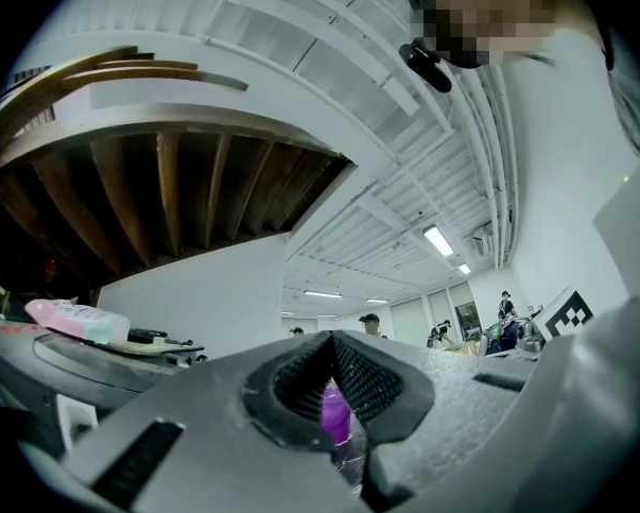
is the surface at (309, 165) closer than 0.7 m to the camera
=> no
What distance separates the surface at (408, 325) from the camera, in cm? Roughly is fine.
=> 537
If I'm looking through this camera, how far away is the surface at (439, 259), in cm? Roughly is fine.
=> 303
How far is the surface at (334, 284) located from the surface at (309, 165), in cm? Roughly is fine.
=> 360
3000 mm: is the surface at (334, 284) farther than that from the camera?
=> yes
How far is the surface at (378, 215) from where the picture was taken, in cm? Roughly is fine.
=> 179
